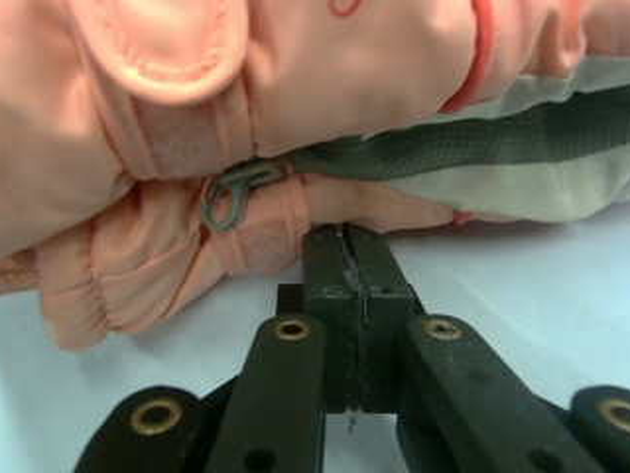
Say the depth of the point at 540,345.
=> Roughly 11.9 centimetres
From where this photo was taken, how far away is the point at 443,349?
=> Roughly 6.6 centimetres
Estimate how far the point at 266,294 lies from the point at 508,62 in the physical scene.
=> Roughly 9.6 centimetres
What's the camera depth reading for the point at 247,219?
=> Roughly 12.2 centimetres
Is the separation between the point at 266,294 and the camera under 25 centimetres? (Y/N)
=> Y
